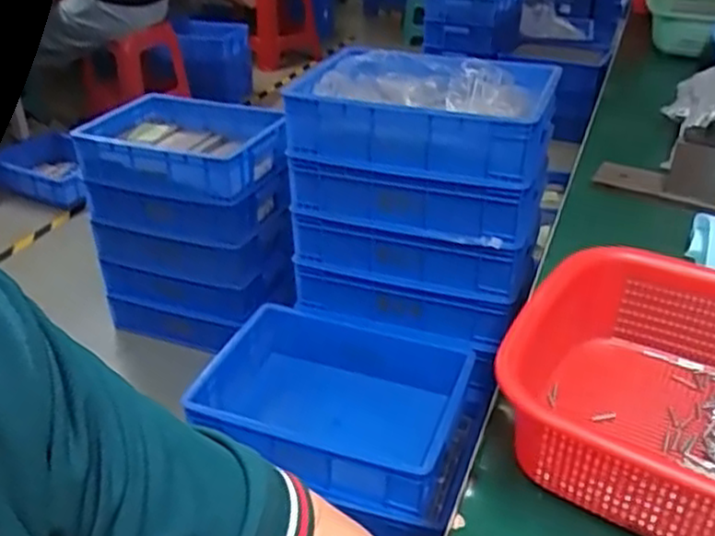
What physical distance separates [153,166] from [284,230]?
1.002 ft

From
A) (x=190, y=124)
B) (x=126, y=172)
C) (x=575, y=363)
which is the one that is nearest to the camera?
(x=575, y=363)

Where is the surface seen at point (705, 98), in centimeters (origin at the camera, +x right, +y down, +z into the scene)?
(41.0, -20.0, 86.0)

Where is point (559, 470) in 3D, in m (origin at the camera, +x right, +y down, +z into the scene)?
(0.113, 0.113, 0.408)

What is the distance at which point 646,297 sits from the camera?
0.53 m

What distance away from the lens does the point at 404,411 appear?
129.5cm

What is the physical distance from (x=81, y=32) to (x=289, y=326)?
164.2 centimetres

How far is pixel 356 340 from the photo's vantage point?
132.7 centimetres

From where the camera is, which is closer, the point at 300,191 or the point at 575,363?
the point at 575,363

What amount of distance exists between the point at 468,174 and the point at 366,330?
1.188 feet

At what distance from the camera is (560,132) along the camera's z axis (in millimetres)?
2689

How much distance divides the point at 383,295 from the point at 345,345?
0.434ft

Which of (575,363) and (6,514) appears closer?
(6,514)

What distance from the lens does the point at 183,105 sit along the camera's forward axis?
1.73 m

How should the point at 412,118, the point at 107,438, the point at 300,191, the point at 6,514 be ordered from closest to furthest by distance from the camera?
the point at 6,514 < the point at 107,438 < the point at 412,118 < the point at 300,191

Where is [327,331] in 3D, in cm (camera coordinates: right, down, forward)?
(-5.5, 11.6, 134.2)

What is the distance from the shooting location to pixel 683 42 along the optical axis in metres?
1.21

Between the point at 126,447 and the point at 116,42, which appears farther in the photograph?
the point at 116,42

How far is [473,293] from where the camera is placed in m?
1.21

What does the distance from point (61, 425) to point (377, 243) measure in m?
1.00

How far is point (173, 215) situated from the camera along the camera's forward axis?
1541 millimetres

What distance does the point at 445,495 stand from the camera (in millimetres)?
1161

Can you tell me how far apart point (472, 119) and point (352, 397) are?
21.52 inches
